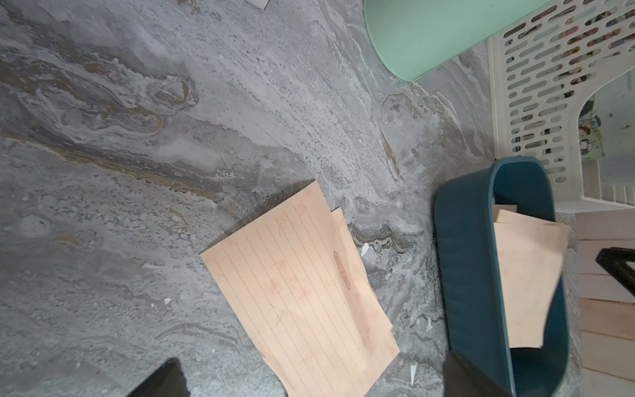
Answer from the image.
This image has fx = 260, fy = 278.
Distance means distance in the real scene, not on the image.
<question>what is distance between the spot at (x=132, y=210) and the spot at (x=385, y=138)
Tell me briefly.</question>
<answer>It's about 21.8 cm.</answer>
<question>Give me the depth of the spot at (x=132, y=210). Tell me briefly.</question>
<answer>14.8 cm from the camera.</answer>
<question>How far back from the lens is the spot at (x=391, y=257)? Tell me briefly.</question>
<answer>I'd say 25.6 cm.</answer>
